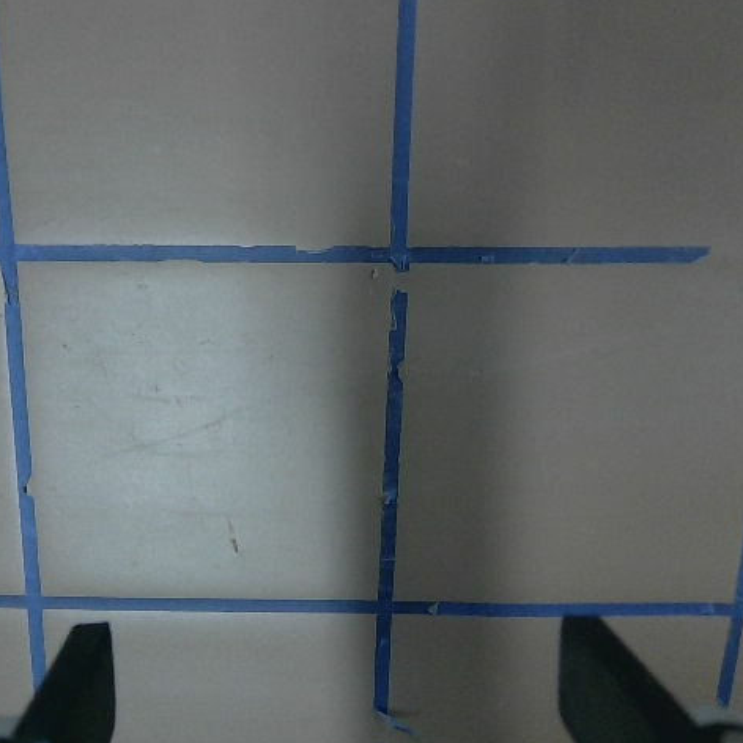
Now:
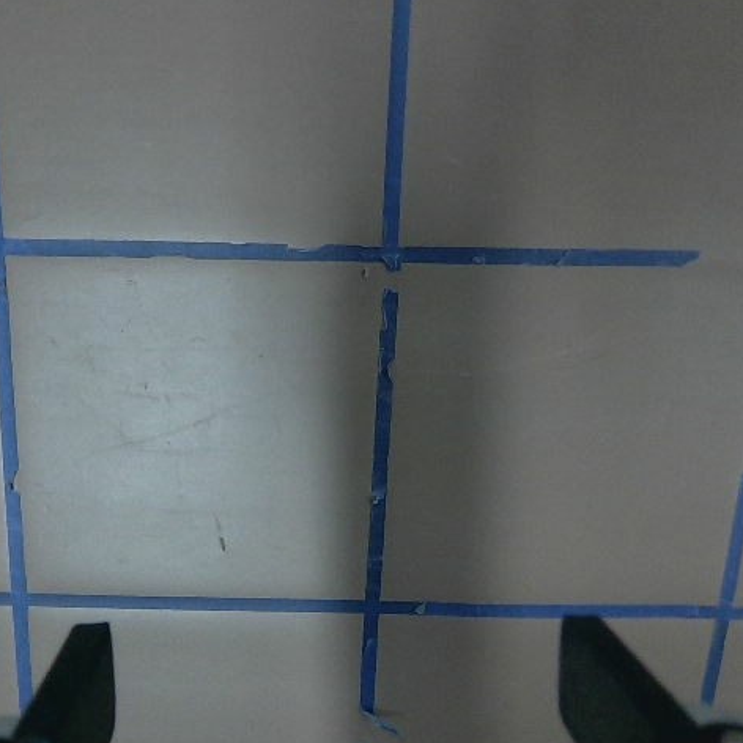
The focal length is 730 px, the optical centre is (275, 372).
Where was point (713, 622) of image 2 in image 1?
[729, 620]
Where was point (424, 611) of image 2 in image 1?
[436, 611]
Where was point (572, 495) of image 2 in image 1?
[584, 493]
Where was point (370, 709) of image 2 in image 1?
[384, 709]
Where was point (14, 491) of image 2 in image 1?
[28, 495]
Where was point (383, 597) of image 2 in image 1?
[395, 597]
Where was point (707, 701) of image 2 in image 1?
[723, 699]
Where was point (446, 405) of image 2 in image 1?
[456, 404]
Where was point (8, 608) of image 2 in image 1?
[23, 611]
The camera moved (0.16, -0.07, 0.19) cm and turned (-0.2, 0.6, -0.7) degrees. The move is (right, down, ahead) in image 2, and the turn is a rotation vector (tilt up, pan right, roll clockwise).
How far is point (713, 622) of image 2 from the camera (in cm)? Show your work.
In image 1: (729, 620)
Lens distortion: small
Corrected for the turn = (729, 620) rotated by (0.2, -0.6, 0.7) degrees = (715, 621)
Disparity in x = 715 - 713 = 2 px, too small to triangulate
Estimated depth ≈ 50.1 cm
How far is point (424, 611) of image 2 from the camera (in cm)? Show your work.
In image 1: (436, 611)
Lens distortion: small
Corrected for the turn = (436, 611) rotated by (0.2, -0.6, 0.7) degrees = (425, 610)
Disparity in x = 425 - 424 = 1 px, too small to triangulate
Estimated depth ≈ 50.1 cm
